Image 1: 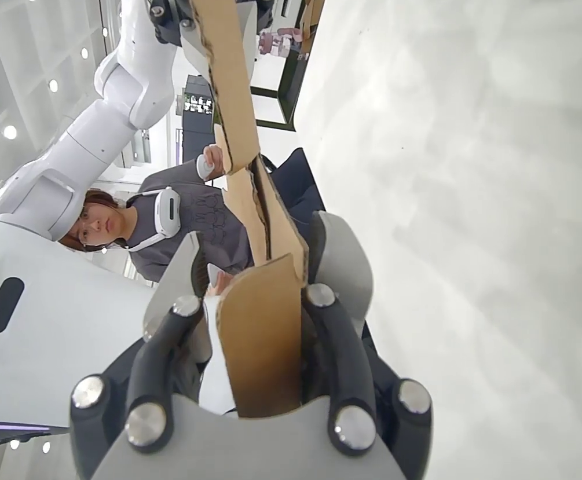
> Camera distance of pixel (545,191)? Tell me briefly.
Approximately 183 mm.
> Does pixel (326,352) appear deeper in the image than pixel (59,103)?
No.
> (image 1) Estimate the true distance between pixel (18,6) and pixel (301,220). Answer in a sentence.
It comes to 6083 mm.
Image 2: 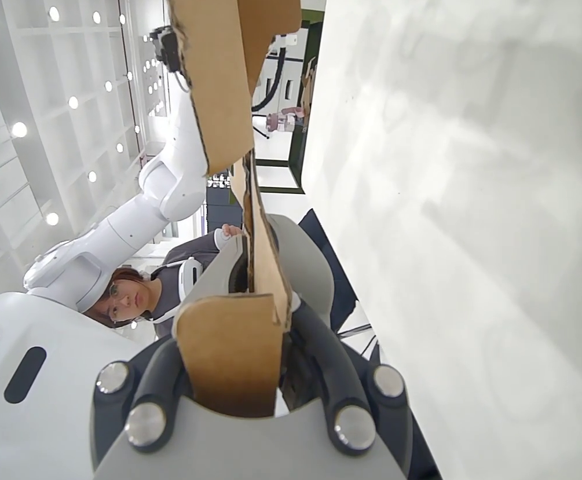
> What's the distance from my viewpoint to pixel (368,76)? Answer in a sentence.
Pixel (368,76) sits about 387 mm away.
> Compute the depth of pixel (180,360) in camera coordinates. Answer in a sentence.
Its depth is about 72 mm.
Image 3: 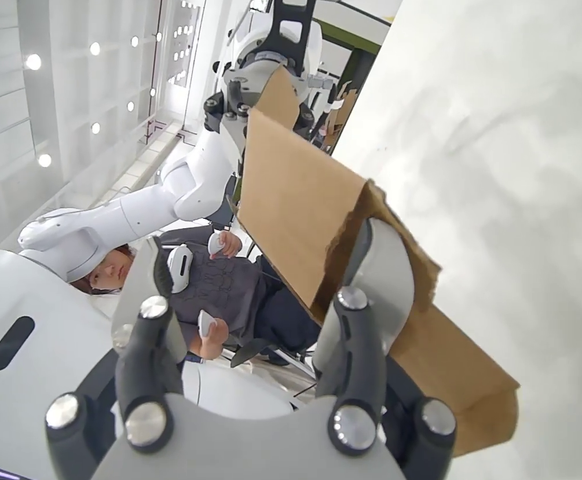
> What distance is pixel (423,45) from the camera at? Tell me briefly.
About 408 mm from the camera.
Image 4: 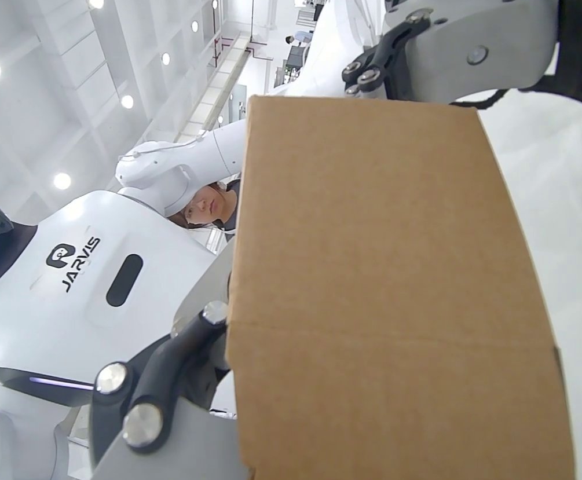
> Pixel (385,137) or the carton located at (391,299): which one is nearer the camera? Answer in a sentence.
It's the carton located at (391,299).
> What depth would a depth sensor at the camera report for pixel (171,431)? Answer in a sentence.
It's about 55 mm away.
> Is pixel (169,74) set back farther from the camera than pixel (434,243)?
Yes.
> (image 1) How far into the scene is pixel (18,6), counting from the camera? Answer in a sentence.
I'd estimate 3339 mm.
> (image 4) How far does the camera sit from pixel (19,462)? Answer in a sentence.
I'd estimate 254 mm.
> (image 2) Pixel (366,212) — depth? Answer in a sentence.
The depth is 411 mm.
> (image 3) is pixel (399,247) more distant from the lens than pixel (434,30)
No.
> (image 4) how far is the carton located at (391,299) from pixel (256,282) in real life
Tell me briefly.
Estimated: 32 mm.
